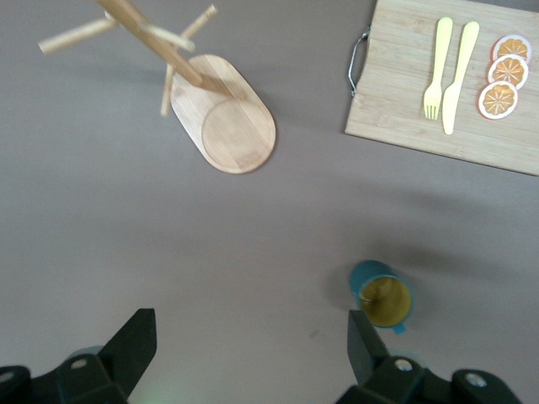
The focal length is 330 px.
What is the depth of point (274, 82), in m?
0.56
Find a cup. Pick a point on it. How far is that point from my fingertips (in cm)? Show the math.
Where the fingertips would meet: at (251, 328), depth ≈ 16.4 cm
Cup: at (382, 295), depth ≈ 55.2 cm
Ahead = object depth − fingertip depth = 55.2 − 16.4 = 38.8 cm
Right of the fingertips ≈ 19.8 cm
Down from the fingertips ≈ 8.9 cm
Distance = √(ahead² + right² + down²) = √(38.8² + 19.8² + 8.9²) = 44.5 cm
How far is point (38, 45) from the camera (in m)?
0.59
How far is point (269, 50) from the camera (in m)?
0.56
